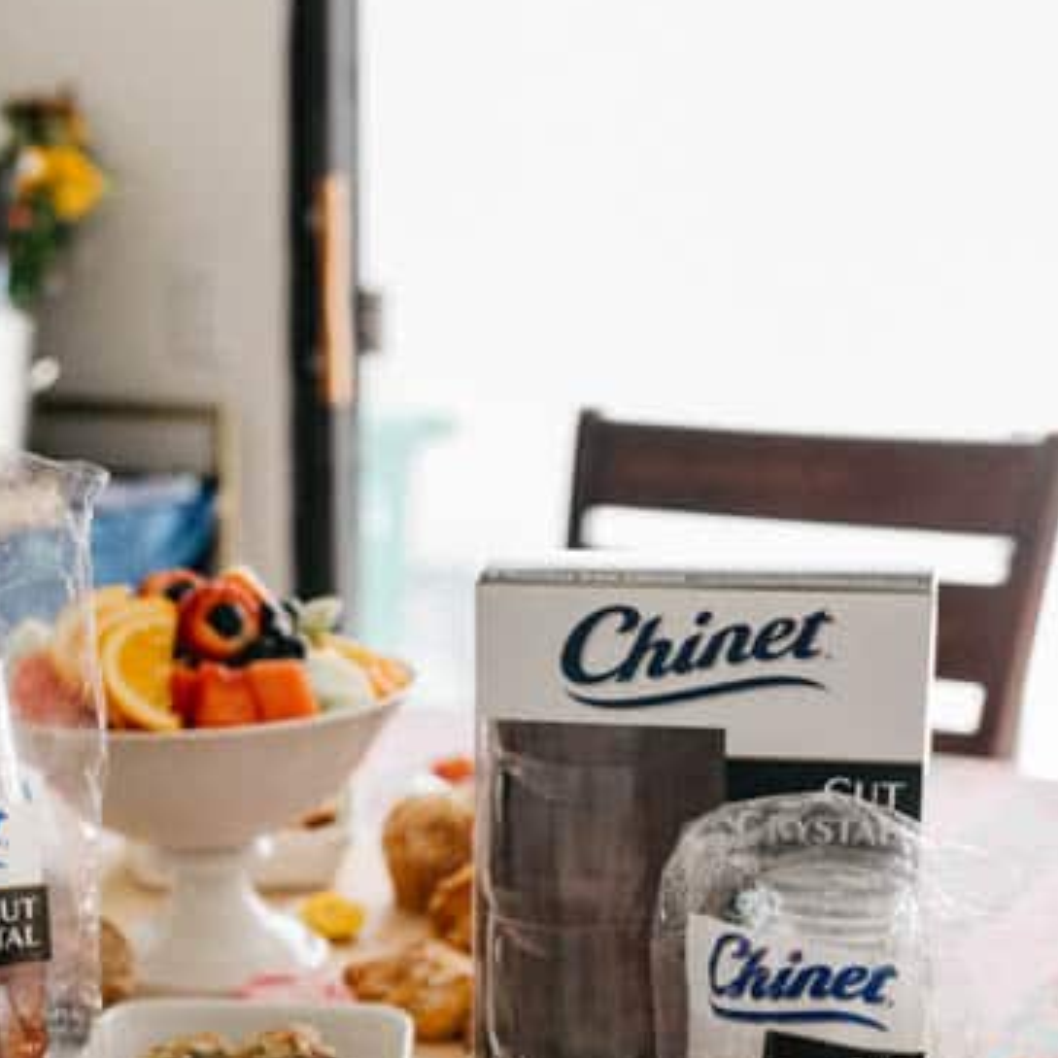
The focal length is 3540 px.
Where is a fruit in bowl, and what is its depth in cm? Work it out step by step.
Pixel: (211, 747)
Opposite edges: (185, 572), (243, 986)
Size in the image = √((243 − 185)² + (986 − 572)²) = 418 px
Real size ≈ 21.0 cm
Depth = focal length × real size / size in the image = 3540 × 21.0 / 418 = 177.8 cm
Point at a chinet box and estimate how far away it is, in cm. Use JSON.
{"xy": [619, 805], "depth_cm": 141.3}
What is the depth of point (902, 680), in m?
1.363
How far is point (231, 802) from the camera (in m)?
1.785
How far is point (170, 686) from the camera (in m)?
1.773
